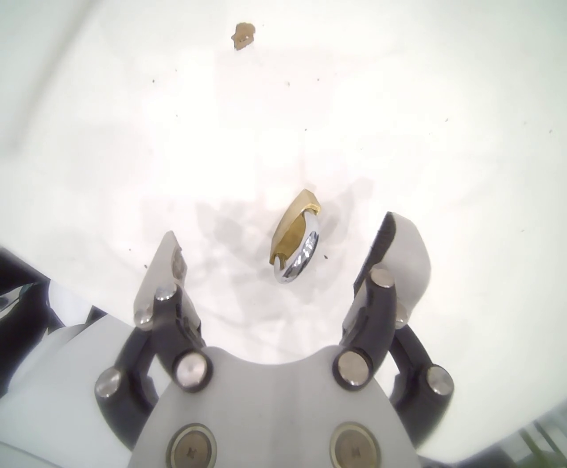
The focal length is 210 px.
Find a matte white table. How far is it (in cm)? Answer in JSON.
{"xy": [398, 110], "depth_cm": 12.5}
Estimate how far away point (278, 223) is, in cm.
15.1
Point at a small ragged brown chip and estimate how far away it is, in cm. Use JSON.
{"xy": [244, 36], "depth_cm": 11.2}
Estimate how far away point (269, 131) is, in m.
0.130
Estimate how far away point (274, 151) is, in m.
0.134
